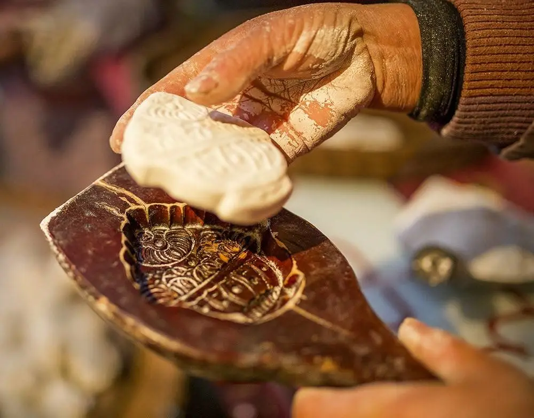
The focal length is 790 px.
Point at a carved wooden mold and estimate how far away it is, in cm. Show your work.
Position in the image: (223, 290)
Edge pixels: (44, 220), (431, 375)
Apparent size = sqrt((431 - 44)^2 + (375 - 220)^2) = 417 px
Real size: about 18.0 cm
Distance from the camera = focal length * real size / apparent size = 790 * 18.0 / 417 = 34.1 cm
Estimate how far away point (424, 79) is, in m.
0.421
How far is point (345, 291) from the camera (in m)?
0.347
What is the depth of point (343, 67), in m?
0.397
